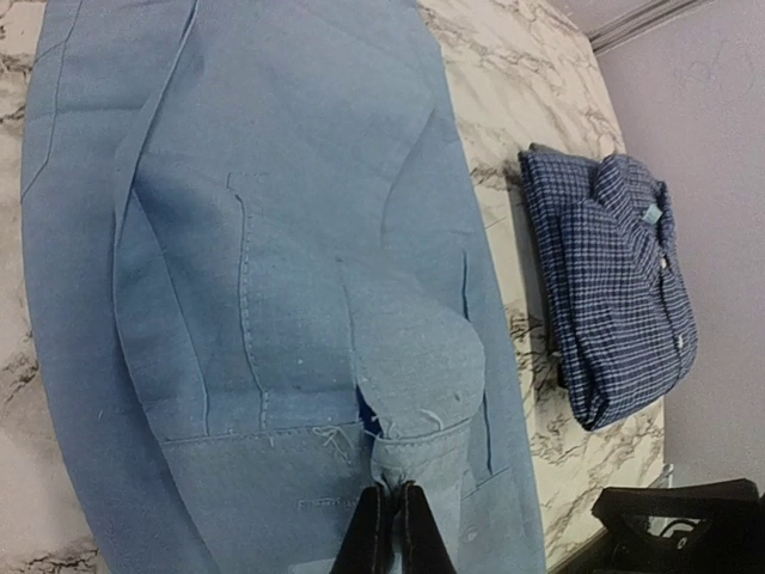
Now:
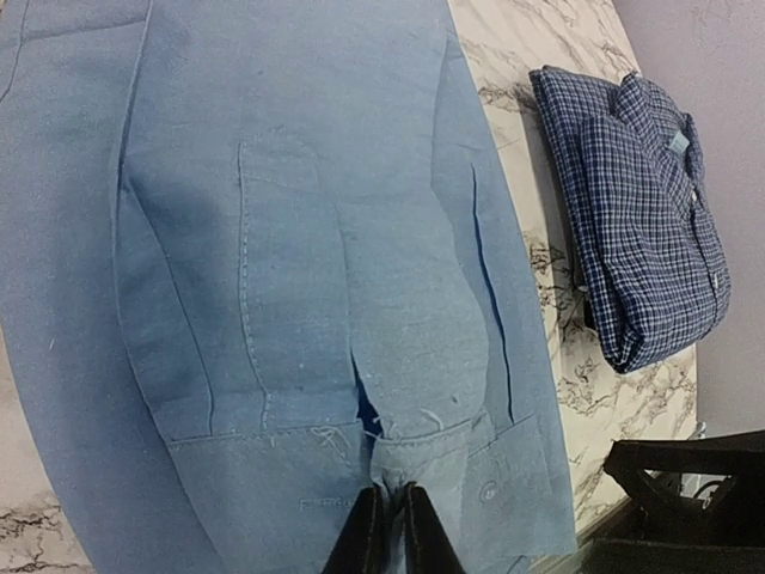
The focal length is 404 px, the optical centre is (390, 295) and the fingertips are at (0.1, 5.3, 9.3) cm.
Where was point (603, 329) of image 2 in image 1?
[573, 392]
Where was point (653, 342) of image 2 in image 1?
[617, 404]
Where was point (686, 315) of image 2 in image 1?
[650, 376]
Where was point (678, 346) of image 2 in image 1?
[642, 404]
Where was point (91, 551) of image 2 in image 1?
out of view
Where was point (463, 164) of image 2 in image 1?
[455, 249]
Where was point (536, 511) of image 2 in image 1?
[511, 550]
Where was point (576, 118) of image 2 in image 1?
[559, 200]
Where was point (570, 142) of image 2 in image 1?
[552, 223]
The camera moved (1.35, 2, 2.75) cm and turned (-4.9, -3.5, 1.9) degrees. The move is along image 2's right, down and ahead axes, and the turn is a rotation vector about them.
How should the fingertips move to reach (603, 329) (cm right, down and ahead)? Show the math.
In image 1: (573, 392)
Lens distortion: too large to triangulate
Depth by eye: about 21.9 cm
Right of the camera: about 12.8 cm
Down from the camera: about 2.1 cm
Offset = (right, down, depth) - fingertips = (12.8, 2.1, 21.9) - (0.1, 5.3, 9.3) = (12.7, -3.2, 12.6) cm
Between the fingers? no
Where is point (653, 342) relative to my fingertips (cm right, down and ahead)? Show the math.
In image 1: (617, 404)
Lens distortion: too large to triangulate
Depth by eye: about 20.5 cm
Right of the camera: about 15.7 cm
Down from the camera: about 2.8 cm
Offset = (right, down, depth) - fingertips = (15.7, 2.8, 20.5) - (0.1, 5.3, 9.3) = (15.6, -2.5, 11.2) cm
Between the fingers? no
